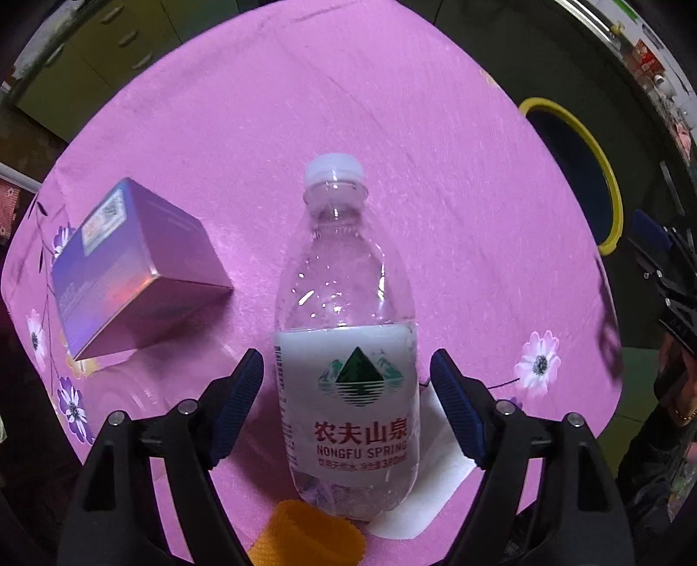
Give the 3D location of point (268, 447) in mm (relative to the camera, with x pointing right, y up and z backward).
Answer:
(-49, -102, -142)

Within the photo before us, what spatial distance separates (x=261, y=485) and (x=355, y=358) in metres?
0.138

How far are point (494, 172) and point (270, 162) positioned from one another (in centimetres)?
15.7

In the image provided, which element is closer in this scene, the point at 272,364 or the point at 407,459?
the point at 407,459

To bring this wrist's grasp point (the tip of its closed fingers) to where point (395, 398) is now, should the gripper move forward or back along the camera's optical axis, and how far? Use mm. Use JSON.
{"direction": "back", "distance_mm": 43}

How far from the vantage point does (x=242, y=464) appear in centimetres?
14.0

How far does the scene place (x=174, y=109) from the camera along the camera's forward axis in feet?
0.486

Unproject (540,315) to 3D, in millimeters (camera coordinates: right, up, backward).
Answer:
(141, -21, -156)

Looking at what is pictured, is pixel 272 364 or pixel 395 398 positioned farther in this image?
pixel 272 364

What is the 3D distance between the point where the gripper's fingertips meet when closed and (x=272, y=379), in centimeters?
4.9

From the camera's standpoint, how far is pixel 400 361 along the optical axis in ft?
0.296

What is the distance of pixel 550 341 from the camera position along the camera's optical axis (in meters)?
0.155

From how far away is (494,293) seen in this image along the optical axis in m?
0.155

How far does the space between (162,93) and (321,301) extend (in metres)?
0.234

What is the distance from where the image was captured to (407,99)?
161 mm

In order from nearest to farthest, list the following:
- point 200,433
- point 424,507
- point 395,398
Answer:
point 200,433 < point 395,398 < point 424,507

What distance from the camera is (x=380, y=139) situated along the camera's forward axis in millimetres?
158

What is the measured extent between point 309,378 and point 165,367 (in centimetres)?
12.2

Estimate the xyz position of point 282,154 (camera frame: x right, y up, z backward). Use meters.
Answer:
(-0.040, 0.084, -0.153)

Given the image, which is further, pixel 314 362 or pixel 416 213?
pixel 416 213

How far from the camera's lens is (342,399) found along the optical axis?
85 mm

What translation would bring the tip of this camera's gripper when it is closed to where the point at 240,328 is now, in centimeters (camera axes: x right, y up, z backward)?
(-6.1, 1.0, -1.6)

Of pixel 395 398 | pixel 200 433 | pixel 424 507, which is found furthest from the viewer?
pixel 424 507

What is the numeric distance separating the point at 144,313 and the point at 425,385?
15.3 centimetres

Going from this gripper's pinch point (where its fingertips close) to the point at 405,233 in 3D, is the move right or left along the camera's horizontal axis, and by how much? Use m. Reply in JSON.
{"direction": "right", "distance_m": 0.036}

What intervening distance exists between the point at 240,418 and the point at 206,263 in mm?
80

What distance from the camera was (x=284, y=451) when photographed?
143 mm
